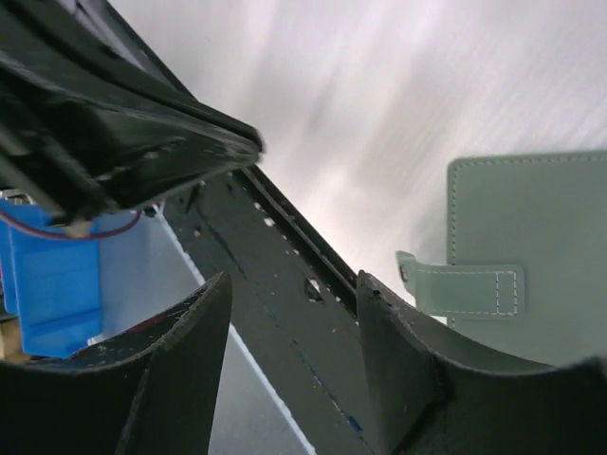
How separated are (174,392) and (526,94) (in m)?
0.177

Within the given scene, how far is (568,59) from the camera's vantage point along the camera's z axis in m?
0.149

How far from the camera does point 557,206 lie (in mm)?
158

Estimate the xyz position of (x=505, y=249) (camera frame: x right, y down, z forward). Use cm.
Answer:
(9.5, 0.9, 17.4)

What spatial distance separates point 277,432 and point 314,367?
0.304ft

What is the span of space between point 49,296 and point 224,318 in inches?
21.73

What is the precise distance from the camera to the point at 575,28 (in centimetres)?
14.6

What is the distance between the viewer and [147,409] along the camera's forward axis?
0.216 feet

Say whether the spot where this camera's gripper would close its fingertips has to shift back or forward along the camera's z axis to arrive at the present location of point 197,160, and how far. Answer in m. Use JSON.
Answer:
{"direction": "forward", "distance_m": 0.035}

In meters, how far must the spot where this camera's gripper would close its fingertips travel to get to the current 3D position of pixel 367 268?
0.096

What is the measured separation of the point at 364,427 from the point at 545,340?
0.441 ft

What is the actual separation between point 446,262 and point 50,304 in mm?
590

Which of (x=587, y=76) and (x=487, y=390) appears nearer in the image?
(x=487, y=390)

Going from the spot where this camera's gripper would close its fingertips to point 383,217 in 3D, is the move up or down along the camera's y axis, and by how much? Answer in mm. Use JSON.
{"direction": "up", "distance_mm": 28}

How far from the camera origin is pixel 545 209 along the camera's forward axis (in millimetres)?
161

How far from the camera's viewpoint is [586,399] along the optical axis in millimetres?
37

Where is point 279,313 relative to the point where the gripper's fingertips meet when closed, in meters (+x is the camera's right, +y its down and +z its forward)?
(-0.015, 0.045, 0.146)

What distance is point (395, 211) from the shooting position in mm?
215

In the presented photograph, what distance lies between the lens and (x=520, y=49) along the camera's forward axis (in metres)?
0.160

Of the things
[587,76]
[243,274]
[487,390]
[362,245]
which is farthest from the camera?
[243,274]

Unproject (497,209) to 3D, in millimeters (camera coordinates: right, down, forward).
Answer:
(92, -10, 175)

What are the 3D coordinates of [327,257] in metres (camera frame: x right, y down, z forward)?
(0.017, 0.018, 0.258)

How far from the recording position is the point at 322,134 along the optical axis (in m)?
0.246

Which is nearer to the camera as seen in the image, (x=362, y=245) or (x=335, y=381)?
(x=362, y=245)

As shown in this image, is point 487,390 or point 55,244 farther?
point 55,244

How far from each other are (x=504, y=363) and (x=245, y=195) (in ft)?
0.873

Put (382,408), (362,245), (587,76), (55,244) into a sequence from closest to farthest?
(382,408)
(587,76)
(362,245)
(55,244)
